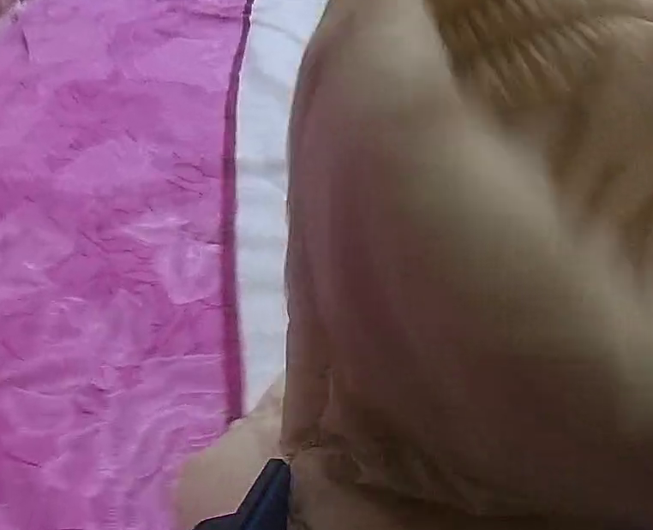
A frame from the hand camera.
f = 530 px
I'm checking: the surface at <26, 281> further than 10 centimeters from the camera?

Yes

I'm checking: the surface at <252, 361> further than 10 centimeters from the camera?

Yes

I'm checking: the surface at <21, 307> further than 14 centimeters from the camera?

Yes

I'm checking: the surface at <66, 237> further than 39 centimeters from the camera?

No

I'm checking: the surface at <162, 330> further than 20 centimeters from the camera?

Yes

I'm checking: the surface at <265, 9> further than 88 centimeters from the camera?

No

